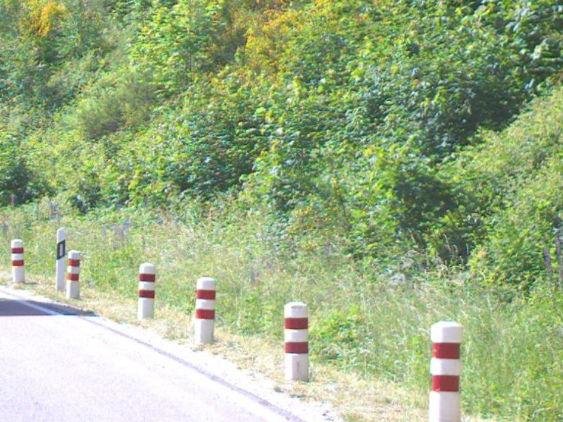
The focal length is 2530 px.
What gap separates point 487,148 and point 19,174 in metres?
32.2

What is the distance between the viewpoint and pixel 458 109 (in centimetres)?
3452

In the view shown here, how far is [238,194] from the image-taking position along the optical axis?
48.9 m

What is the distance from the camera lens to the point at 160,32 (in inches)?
2911

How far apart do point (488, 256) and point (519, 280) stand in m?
2.28

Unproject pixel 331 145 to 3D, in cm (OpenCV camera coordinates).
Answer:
(78, -101, 3932)

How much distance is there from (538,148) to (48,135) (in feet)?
151

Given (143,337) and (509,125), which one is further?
(509,125)

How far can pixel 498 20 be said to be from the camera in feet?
120

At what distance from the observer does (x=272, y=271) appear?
32.1 m

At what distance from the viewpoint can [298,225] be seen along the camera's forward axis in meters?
38.4

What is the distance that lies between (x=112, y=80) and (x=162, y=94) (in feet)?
31.6

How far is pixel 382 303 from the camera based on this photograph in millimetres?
27100

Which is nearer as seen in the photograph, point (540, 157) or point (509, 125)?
point (540, 157)

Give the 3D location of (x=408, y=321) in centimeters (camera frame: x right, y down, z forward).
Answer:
(134, 116, 2699)

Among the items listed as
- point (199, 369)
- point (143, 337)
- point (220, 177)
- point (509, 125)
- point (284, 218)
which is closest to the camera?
point (199, 369)

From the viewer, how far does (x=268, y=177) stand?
152 ft

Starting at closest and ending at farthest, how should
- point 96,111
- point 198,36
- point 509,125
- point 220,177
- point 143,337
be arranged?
point 143,337 < point 509,125 < point 220,177 < point 198,36 < point 96,111

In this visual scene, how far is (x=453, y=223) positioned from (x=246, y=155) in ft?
56.8

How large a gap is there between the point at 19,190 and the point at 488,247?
33.0 m

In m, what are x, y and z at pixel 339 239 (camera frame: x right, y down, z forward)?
(0.76, 0.36, 32.85)

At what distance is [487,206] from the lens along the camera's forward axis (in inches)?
1203

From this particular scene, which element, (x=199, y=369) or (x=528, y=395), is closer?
(x=528, y=395)
